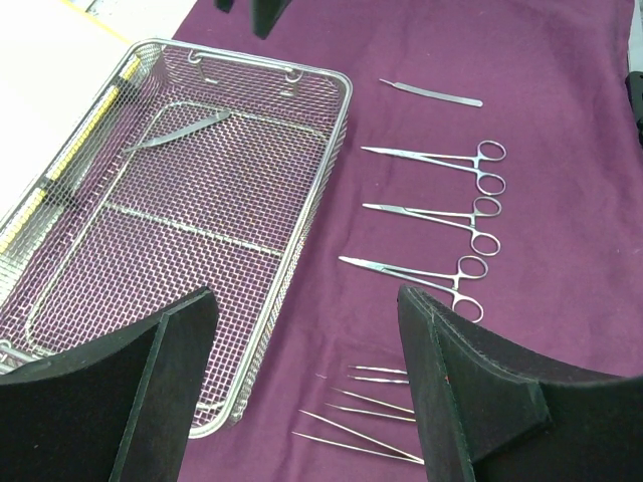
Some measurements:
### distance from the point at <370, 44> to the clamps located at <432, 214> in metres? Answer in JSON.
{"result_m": 0.260}

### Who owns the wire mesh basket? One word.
Unknown

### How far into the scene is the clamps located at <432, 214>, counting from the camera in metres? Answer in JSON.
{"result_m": 0.401}

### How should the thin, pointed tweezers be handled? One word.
Gently

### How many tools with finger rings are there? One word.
Three

